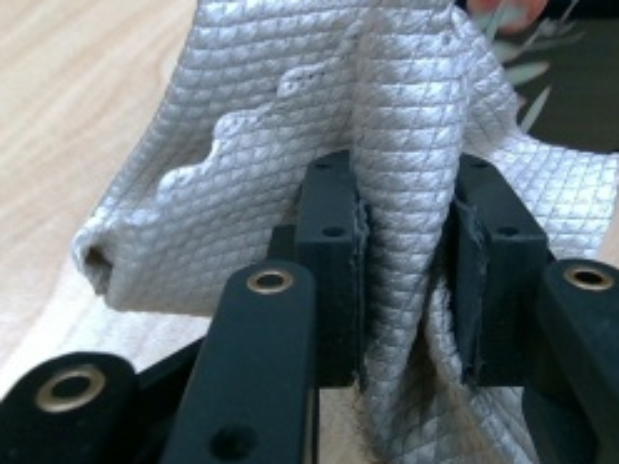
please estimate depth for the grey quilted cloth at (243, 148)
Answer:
about 0.100 m
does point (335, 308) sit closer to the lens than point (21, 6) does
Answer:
yes
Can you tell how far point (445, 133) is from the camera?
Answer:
about 0.085 m
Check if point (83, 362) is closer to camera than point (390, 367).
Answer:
yes
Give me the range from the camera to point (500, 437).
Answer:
about 0.086 m
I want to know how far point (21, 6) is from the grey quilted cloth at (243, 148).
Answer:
about 0.175 m
